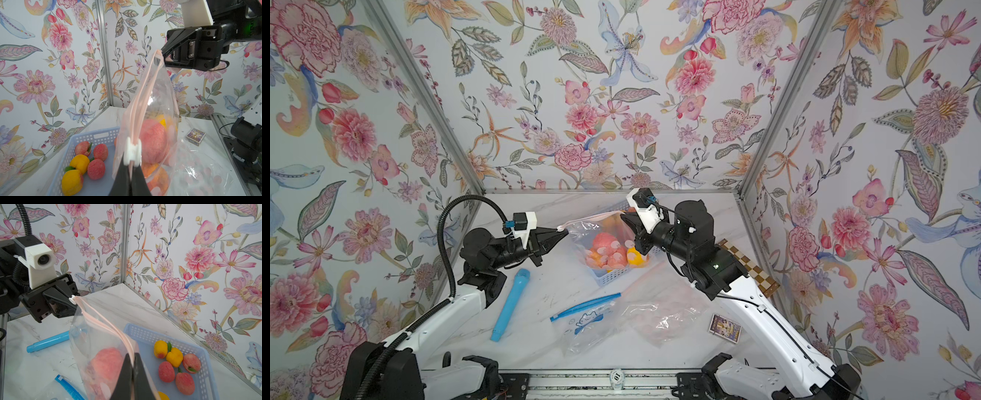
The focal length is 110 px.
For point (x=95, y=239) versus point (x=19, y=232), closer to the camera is point (x=19, y=232).
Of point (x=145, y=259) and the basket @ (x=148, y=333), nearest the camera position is the basket @ (x=148, y=333).
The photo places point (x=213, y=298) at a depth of 19.0in.
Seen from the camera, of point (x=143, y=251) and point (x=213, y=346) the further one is point (x=143, y=251).
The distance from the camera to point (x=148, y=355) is 19.1in.
